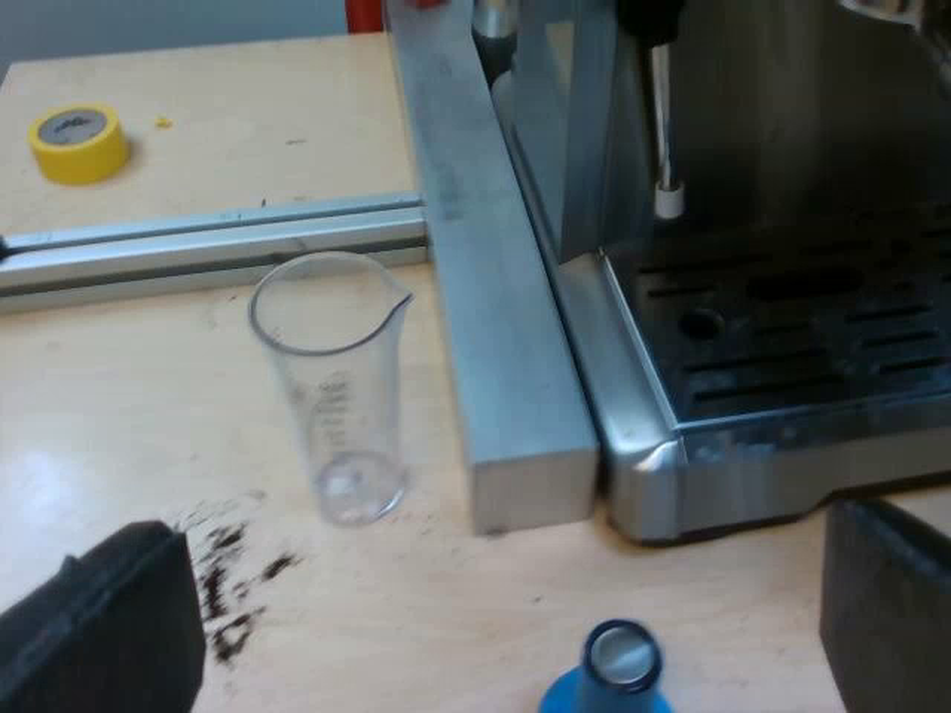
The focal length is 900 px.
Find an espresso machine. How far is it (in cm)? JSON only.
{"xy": [731, 164], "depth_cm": 40.6}
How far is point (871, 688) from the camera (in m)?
0.107
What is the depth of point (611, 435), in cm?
36.0
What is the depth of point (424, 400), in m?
0.444
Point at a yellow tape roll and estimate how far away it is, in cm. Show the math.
Location: (78, 141)
Endpoints: (36, 159), (121, 130)
Apparent span = sqrt((121 - 36)^2 + (159 - 130)^2) = 90 px
Actual span: about 5.3 cm
Distance from the camera = focal length * actual span / apparent span = 900 * 5.3 / 90 = 53.0 cm
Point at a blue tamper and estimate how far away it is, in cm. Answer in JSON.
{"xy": [615, 679], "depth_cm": 27.5}
